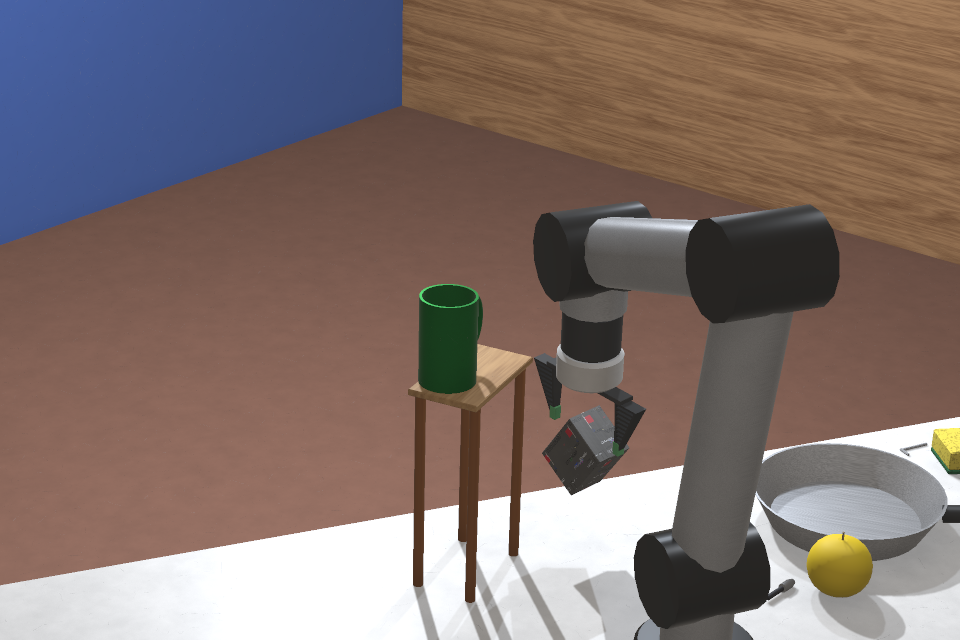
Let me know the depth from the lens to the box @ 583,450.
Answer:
roughly 2.21 metres
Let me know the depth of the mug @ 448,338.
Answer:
roughly 2.05 metres
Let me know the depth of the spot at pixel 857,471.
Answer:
roughly 2.44 metres
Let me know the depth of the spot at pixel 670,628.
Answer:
roughly 1.98 metres
